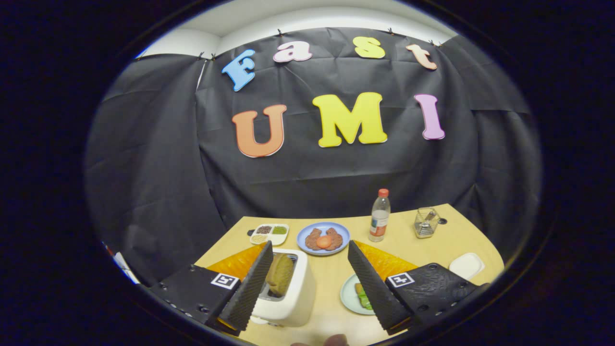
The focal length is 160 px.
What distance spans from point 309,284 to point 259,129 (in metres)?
0.831

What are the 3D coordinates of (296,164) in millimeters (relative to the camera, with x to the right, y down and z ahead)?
(-82, -70, 821)

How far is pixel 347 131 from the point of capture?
2.481ft

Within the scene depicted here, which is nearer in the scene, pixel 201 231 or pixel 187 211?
pixel 187 211

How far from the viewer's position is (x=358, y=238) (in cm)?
55.0

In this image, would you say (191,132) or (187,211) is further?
(191,132)

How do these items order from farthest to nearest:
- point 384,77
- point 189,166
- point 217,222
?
1. point 217,222
2. point 189,166
3. point 384,77

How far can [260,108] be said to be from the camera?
76.1 centimetres

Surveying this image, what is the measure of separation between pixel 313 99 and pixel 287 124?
0.210 meters

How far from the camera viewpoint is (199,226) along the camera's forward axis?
69.9 centimetres

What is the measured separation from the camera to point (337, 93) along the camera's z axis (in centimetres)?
69.5

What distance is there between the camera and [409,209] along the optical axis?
813mm

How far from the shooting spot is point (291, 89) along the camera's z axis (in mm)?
716

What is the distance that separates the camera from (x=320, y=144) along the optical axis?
0.791 m

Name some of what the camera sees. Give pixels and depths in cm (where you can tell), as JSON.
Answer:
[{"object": "white rectangular tray", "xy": [466, 265]}, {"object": "divided white tray", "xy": [270, 233], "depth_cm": 61.6}, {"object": "red cap", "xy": [383, 193], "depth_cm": 45.7}, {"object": "white boxy toaster", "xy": [288, 298]}, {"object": "small pale green plate", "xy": [349, 294]}, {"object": "blue plate", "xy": [323, 238], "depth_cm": 54.5}]

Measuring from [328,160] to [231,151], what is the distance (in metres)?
0.565

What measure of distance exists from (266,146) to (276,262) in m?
0.707

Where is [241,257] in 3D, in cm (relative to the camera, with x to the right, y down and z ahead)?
(-5.8, 7.7, 9.9)
